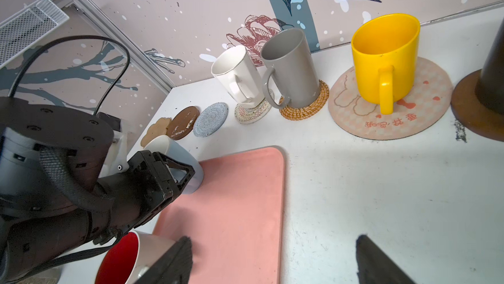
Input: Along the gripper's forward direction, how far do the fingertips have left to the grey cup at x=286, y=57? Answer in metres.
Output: 0.256 m
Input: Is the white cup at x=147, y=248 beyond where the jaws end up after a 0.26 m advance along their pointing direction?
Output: Nope
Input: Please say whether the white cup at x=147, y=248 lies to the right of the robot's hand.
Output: Nope
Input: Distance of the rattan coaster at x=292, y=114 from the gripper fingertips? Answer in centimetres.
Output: 31.2 cm
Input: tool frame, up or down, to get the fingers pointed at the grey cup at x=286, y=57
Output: Up
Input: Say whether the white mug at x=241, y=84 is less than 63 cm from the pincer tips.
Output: Yep
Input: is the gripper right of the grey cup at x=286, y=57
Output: Nope
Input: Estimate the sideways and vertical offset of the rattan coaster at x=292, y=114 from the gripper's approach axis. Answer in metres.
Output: Right by 0.042 m and down by 0.054 m
